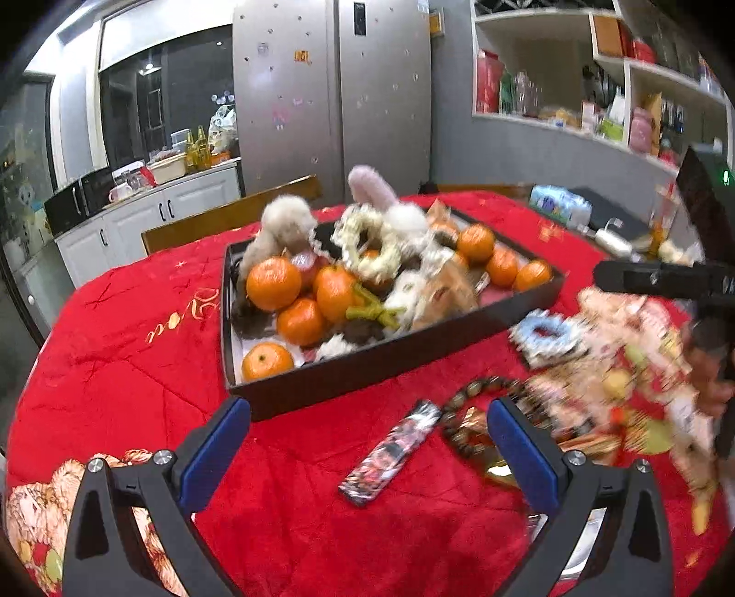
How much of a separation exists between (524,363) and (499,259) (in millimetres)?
112

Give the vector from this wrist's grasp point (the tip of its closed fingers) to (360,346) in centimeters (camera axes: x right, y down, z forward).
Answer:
(-0.5, -1.5, 4.5)

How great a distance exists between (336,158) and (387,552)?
127.3 centimetres

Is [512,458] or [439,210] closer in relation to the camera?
[512,458]

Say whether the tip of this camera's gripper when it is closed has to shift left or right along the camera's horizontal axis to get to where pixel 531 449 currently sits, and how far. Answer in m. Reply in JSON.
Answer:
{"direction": "right", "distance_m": 0.052}

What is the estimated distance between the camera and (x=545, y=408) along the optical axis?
0.151 metres

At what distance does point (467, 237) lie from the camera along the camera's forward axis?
10.14 inches

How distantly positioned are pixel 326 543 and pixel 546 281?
261 millimetres

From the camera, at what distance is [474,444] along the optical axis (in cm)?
14.8

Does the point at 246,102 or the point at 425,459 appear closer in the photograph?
the point at 425,459

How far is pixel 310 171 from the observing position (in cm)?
107.5

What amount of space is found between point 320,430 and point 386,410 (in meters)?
0.045

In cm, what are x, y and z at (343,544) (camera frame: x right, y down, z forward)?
(-1.3, 11.7, 10.8)

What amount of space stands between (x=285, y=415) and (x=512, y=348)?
0.185 metres

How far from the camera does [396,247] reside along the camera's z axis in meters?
0.240

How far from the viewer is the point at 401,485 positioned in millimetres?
135

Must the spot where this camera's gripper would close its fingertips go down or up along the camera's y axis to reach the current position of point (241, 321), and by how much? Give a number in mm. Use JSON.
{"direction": "up", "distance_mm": 29}

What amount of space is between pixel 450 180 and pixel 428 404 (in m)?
1.340

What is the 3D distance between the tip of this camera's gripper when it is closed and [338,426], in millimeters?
54

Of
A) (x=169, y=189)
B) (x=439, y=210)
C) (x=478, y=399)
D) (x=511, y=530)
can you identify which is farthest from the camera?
(x=169, y=189)

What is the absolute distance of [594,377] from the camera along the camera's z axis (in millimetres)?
178

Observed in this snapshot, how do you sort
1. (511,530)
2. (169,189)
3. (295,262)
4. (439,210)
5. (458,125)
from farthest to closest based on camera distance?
1. (169,189)
2. (458,125)
3. (439,210)
4. (295,262)
5. (511,530)

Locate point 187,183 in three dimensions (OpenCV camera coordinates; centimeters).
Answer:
(-98.2, -71.4, 117.2)

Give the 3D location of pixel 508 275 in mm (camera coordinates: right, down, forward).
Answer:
(140, -40, 254)

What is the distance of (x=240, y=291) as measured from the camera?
22.2 centimetres

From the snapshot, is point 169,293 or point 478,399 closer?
point 478,399

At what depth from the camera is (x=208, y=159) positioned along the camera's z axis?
48.10 inches
